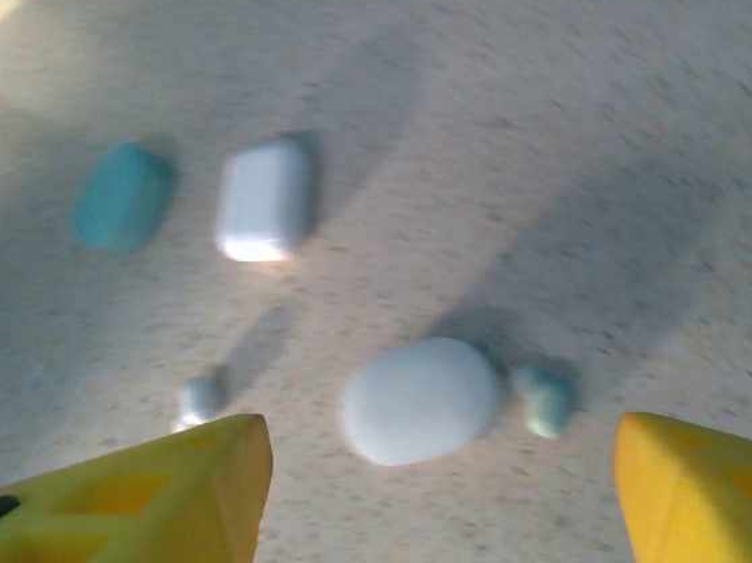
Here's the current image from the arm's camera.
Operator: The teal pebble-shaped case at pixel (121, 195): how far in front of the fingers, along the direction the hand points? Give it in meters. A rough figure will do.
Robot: Estimated 0.18 m.
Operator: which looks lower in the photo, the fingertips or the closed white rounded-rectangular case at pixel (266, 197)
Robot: In the photo, the fingertips appear lower than the closed white rounded-rectangular case at pixel (266, 197).
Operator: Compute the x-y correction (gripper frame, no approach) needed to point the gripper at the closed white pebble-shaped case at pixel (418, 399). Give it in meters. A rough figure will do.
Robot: The gripper should go 0.01 m to the left and 0.06 m down.
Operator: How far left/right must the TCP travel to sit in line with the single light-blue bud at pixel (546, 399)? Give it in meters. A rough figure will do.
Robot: Around 0.04 m to the right.
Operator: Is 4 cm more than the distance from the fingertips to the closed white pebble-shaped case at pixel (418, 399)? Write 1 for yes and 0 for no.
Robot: 0
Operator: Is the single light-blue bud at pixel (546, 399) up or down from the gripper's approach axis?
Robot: For pointing at the single light-blue bud at pixel (546, 399), the required vertical shift in the gripper's own frame is down.
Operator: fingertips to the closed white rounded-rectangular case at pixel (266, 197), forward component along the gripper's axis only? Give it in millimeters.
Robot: It's 156 mm.
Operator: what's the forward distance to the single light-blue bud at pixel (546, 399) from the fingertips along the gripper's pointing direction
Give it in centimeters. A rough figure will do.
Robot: I'd say 8 cm.
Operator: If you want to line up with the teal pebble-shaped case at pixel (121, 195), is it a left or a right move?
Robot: From what I can see, left.
